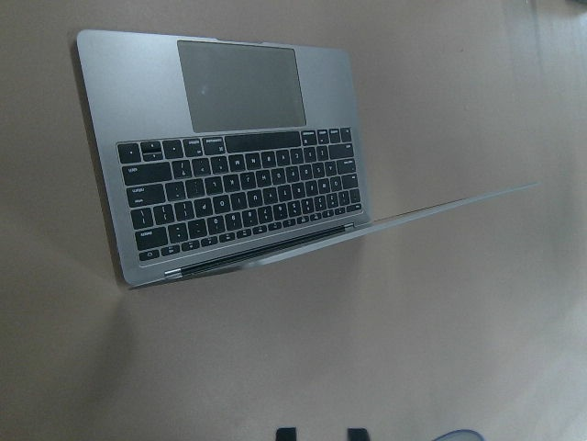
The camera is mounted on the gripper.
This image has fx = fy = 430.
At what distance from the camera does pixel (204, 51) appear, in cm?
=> Roughly 40.0 centimeters.
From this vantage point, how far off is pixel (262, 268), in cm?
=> About 44.5 centimeters from the camera.
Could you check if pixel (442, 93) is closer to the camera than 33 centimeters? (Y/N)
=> N
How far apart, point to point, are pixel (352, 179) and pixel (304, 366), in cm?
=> Roughly 22.3 centimeters.
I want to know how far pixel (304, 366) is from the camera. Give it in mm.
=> Somewhere near 476 millimeters.
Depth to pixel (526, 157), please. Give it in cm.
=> 81.2 centimeters or so.
